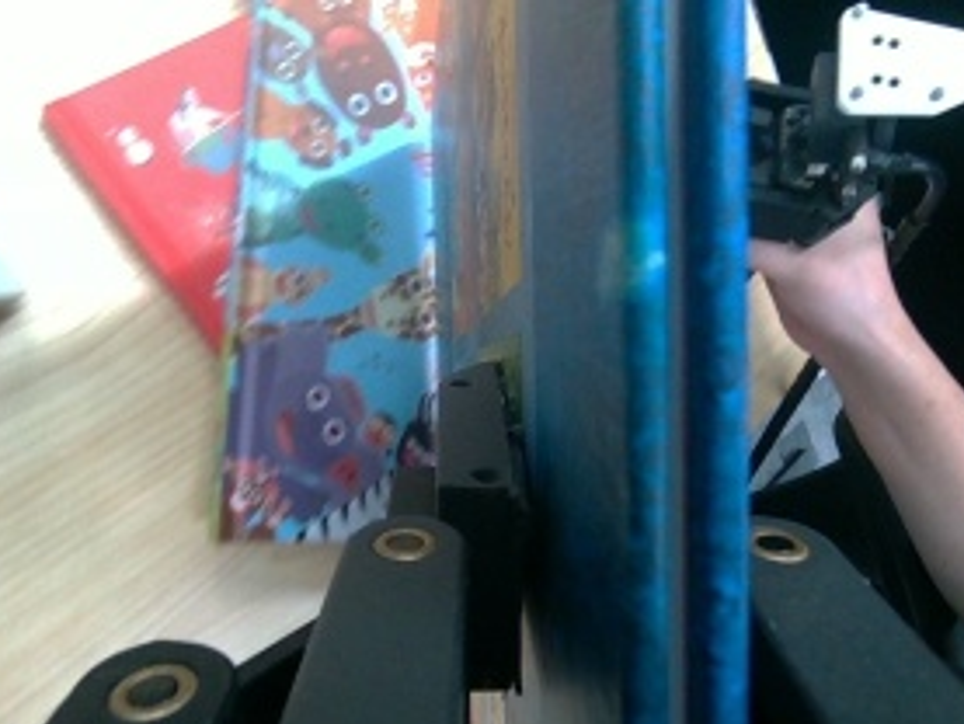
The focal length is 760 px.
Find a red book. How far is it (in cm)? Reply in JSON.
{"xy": [144, 130], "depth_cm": 28.3}
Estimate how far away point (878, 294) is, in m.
0.397
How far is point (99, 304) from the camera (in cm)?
28.3
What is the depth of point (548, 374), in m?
0.081
